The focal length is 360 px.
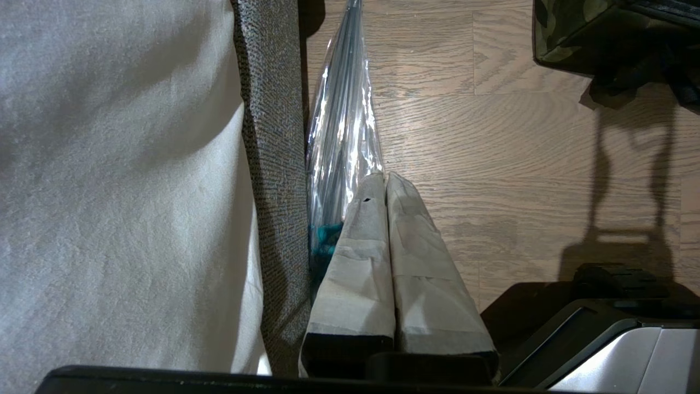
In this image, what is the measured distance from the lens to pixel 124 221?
0.420ft

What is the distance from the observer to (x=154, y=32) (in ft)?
0.465

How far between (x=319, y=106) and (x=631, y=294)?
49.2cm

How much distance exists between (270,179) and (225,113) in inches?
3.35

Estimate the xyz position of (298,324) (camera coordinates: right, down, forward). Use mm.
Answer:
(-55, 131, 381)

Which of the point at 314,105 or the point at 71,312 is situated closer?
the point at 71,312

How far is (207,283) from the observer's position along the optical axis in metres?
0.167

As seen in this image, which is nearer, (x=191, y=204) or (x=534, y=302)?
(x=191, y=204)

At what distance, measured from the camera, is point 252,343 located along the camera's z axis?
231mm

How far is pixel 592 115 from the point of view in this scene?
0.539 metres

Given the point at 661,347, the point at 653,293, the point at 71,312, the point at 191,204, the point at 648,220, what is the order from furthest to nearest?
the point at 648,220 > the point at 653,293 > the point at 661,347 > the point at 191,204 > the point at 71,312

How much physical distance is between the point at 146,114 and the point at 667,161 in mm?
690

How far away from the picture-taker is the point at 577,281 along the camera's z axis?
1.784ft

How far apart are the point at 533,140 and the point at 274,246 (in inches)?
17.60

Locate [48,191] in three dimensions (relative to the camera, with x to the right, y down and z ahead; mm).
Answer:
(-88, -3, 103)

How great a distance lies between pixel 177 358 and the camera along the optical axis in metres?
0.142

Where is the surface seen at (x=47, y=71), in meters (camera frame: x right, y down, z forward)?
(-0.084, -0.036, 0.098)

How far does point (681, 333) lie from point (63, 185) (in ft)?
1.423

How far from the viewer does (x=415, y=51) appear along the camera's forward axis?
0.551 m

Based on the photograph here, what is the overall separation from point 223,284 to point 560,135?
0.549 metres

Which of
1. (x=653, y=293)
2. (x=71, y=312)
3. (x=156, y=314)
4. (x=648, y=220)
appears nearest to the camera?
(x=71, y=312)

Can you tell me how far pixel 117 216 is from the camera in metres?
0.126
